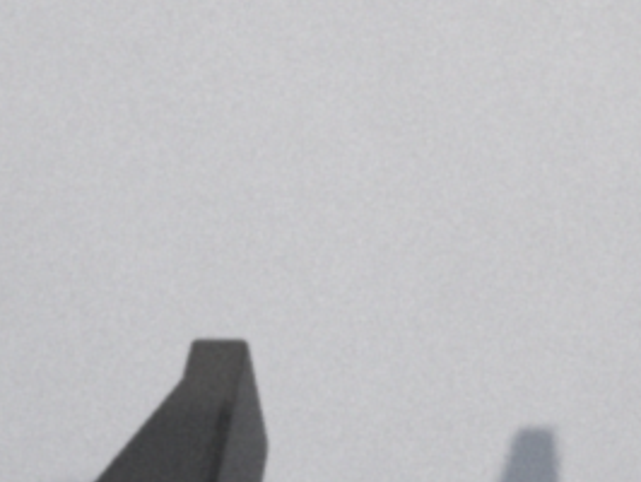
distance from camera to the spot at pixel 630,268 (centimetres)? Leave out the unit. 18.5
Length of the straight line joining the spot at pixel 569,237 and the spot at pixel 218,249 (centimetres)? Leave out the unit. 6.2
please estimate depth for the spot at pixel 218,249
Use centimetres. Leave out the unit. 20.7
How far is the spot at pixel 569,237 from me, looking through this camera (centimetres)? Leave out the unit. 18.5
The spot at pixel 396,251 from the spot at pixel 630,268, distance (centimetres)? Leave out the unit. 3.9
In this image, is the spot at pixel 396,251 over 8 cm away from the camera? yes
